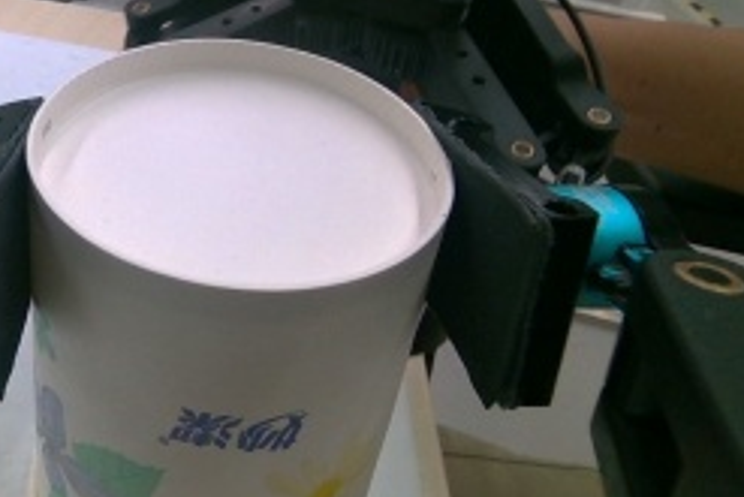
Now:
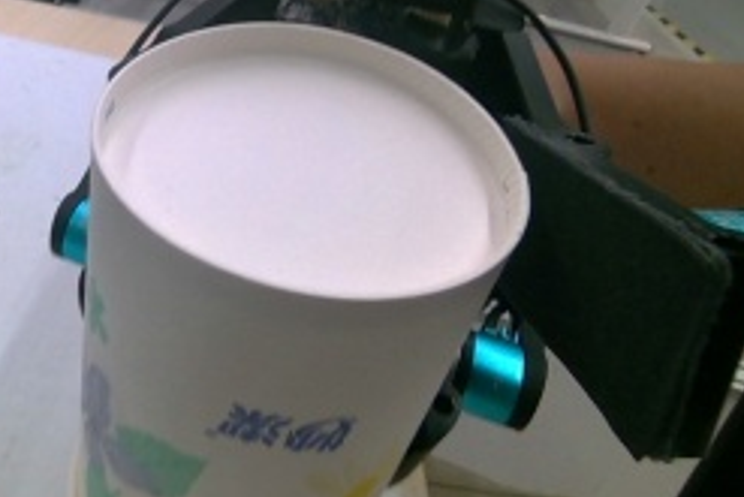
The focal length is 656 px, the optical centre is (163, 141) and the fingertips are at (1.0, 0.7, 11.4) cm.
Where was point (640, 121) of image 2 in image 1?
[647, 80]
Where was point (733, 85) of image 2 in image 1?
[738, 49]
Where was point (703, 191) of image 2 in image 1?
[708, 148]
